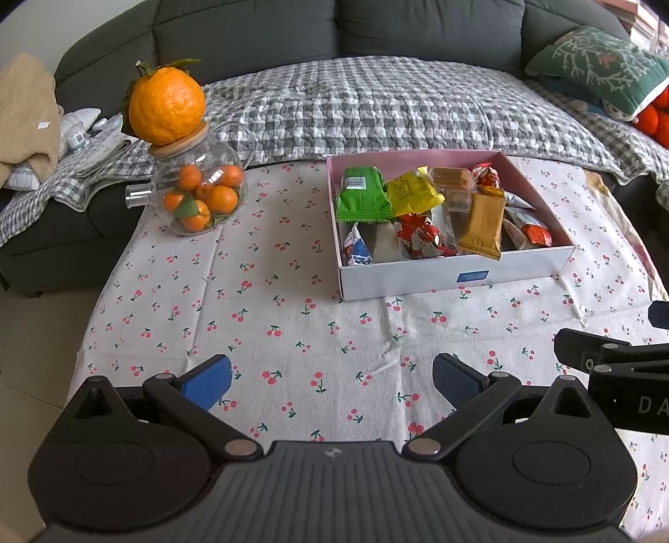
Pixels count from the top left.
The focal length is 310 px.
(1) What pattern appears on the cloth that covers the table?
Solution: The cloth bears a scattered pattern of small red cherries with green leaves on a pale ground.
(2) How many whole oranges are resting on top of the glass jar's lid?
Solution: One orange
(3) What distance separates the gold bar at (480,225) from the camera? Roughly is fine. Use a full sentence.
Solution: The distance between the camera and the gold bar at (480,225) comes out to 26 centimeters.
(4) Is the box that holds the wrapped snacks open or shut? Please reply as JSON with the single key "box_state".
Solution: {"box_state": "open"}
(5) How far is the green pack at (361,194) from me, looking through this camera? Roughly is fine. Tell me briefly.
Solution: The green pack at (361,194) sits 30 centimeters from the camera.
